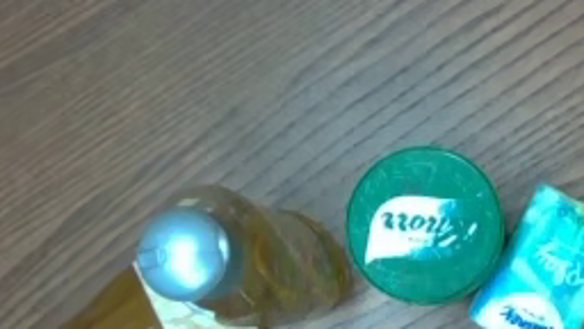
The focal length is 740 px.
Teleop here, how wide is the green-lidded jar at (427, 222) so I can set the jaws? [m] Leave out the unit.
0.063
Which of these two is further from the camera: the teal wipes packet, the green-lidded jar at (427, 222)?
teal wipes packet
